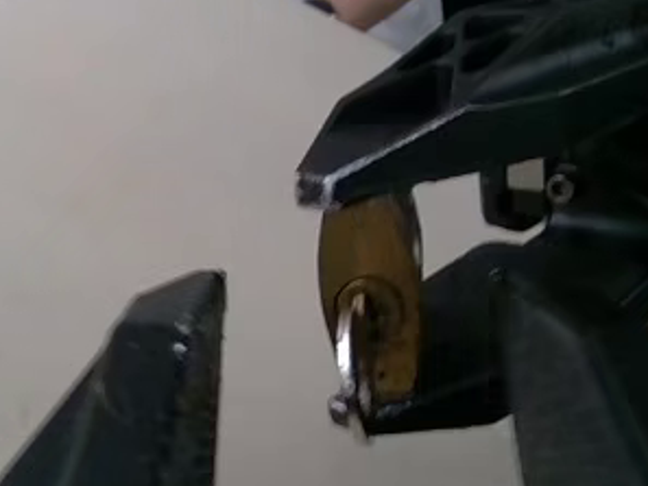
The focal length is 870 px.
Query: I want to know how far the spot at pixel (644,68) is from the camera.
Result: Roughly 11.9 centimeters.
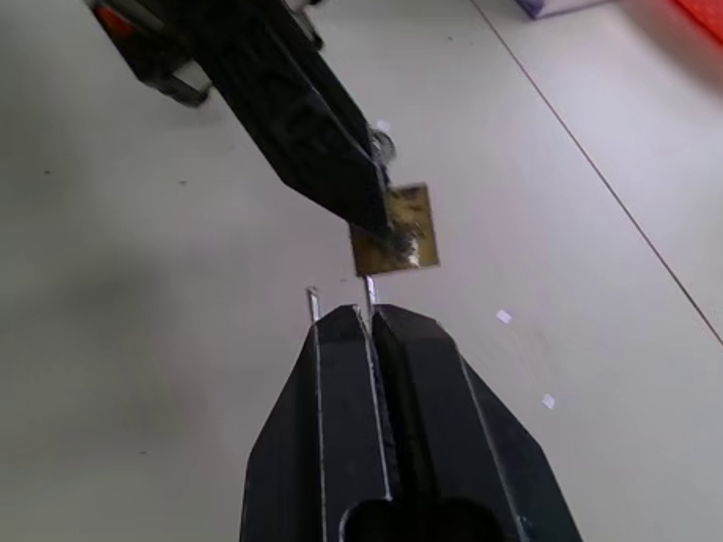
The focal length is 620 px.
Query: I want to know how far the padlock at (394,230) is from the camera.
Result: Roughly 15.9 centimeters.
